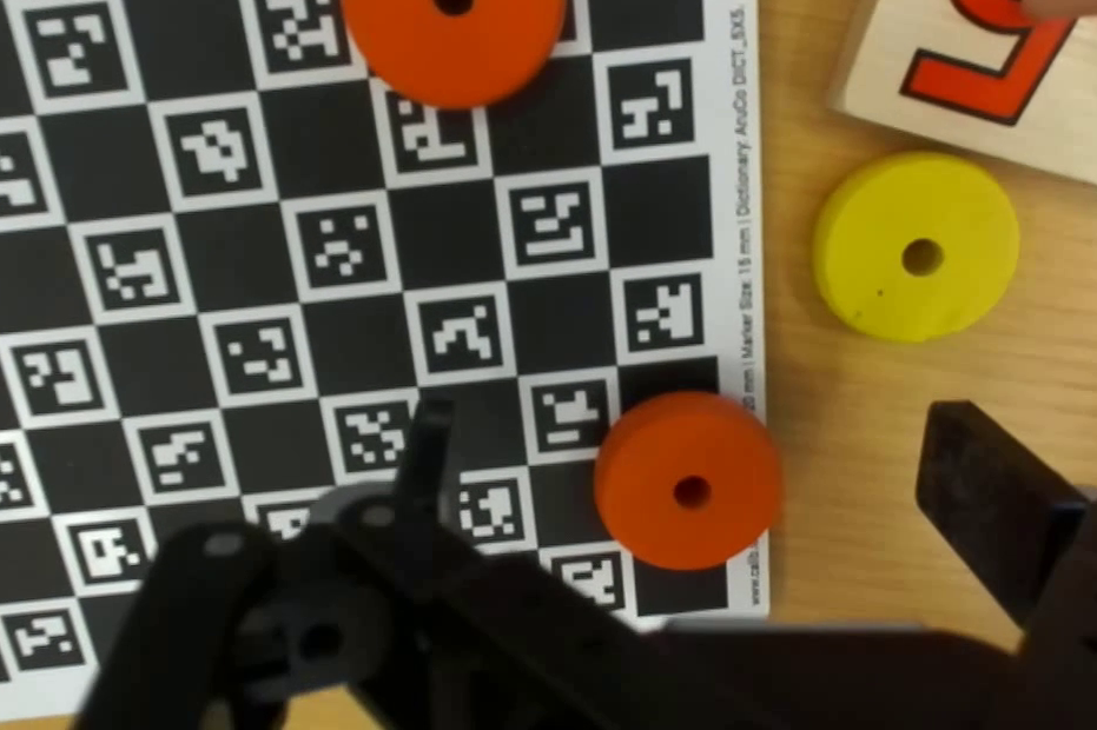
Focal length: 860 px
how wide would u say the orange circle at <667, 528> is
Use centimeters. 3.7
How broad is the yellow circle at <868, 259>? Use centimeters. 3.8
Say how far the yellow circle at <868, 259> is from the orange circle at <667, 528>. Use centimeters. 6.5
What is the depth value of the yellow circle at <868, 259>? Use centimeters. 16.2
